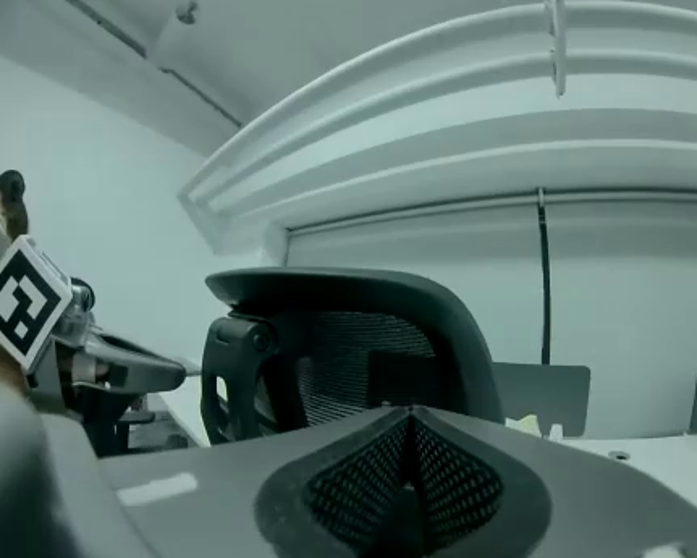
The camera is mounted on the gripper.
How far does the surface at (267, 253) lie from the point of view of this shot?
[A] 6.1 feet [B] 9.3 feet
[A] 6.1 feet

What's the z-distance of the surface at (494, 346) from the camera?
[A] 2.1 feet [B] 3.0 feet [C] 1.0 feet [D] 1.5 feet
[B] 3.0 feet

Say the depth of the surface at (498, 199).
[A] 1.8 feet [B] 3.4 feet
[B] 3.4 feet

